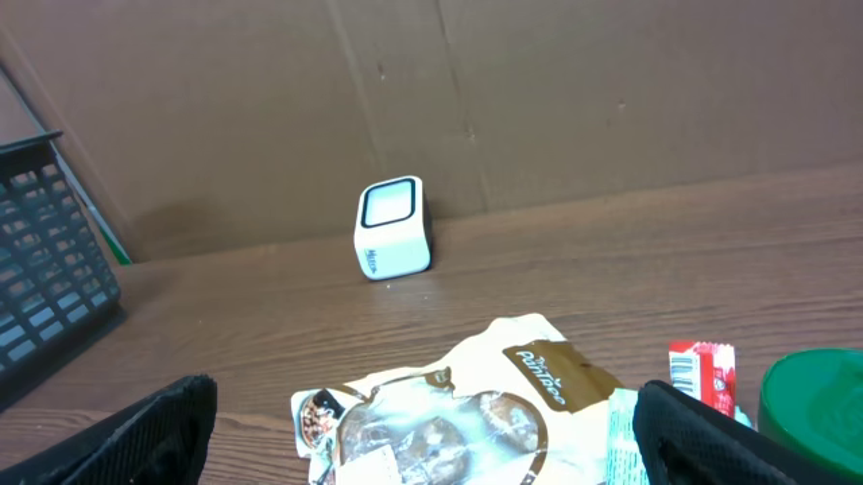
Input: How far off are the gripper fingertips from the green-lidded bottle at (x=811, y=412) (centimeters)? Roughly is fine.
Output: 17 cm.
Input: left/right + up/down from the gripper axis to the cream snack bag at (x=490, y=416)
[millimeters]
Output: Right by 40 mm, down by 154 mm.
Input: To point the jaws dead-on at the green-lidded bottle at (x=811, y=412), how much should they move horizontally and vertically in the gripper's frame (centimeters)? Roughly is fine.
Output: Right by 15 cm, down by 6 cm.
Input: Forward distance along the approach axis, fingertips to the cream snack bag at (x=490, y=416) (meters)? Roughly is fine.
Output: 0.14 m.
